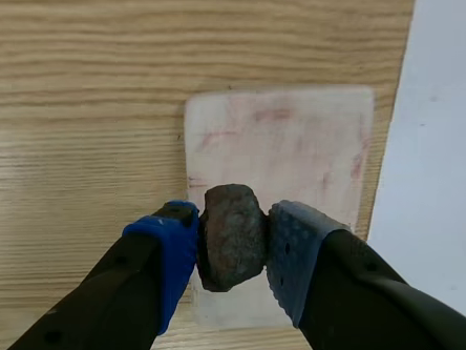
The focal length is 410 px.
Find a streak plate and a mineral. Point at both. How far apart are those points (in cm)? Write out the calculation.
Streak plate: at (287, 148), depth ≈ 13.9 cm
Mineral: at (232, 229), depth ≈ 12.6 cm
Gap across the image ≈ 3.3 cm
Depth gap = 13.9 − 12.6 = 1.3 cm
Straight-line distance = √(gap across the image² + depth gap²) = √(3.3² + 1.3²) = 3.5 cm
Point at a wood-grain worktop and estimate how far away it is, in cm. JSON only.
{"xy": [3, 89], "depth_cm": 13.9}
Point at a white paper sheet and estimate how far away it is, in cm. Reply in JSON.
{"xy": [465, 111], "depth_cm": 14.7}
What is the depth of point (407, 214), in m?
0.17
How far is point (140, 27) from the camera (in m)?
0.13
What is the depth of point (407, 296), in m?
0.08
